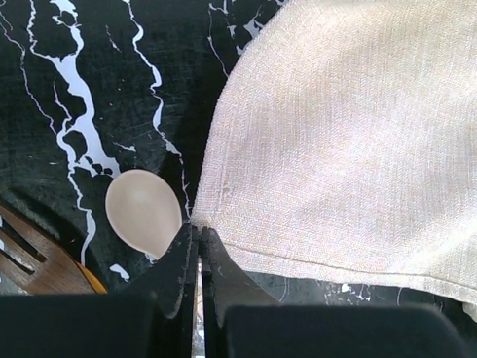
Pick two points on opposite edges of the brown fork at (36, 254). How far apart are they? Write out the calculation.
Actual span ≈ 2.4 cm
Edges: (15, 282), (50, 238)
Apparent span = sqrt((50 - 15)^2 + (282 - 238)^2) = 56 px
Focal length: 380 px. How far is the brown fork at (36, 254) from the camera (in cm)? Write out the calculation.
Distance = focal length * actual span / apparent span = 380 * 2.4 / 56 = 16.3 cm
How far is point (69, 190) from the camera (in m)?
0.184
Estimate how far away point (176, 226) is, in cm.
19.1
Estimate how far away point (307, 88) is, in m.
0.198
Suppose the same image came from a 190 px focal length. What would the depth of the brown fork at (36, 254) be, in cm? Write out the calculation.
Distance = focal length * actual span / apparent span = 190 * 2.4 / 56 = 8.1 cm
